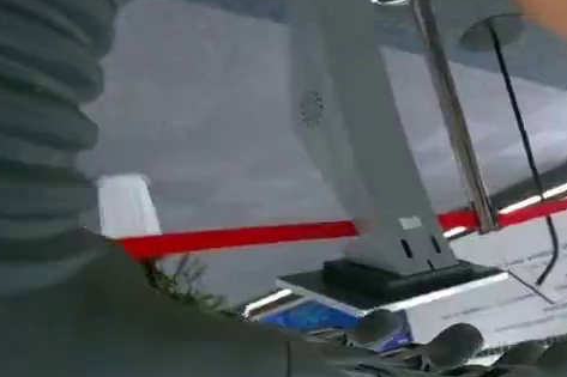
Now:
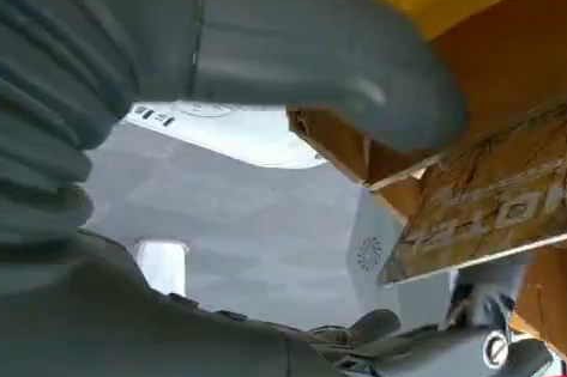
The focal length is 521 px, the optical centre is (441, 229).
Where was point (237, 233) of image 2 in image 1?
[195, 150]
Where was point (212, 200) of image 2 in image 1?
[154, 114]
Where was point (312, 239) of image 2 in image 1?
[273, 143]
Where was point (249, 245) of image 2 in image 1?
[212, 162]
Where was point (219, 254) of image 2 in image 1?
[185, 178]
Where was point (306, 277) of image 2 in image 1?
[281, 188]
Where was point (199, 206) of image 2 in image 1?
[143, 125]
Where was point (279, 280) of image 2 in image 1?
[255, 197]
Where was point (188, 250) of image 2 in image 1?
[151, 180]
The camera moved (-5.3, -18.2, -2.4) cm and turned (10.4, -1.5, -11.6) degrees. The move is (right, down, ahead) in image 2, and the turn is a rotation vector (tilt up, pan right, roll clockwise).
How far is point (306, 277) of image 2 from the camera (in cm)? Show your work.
Match in image 1: (281, 188)
Lens distortion: small
Without the rotation = (281, 188) rotated by (-10.4, 1.5, 11.6) degrees = (298, 252)
Parallax in y = 252 - 277 = -25 px
Pixels from centre = 252 - 229 = 23 px
Depth = (focal length * move down - pixels from centre * move ahead) / parallax = (521 * (-18.2) - 23 * (-2.4)) / (-25) = (-9482.2 - (-55.2)) / (-25) = -9427 / (-25) = 377.1 cm
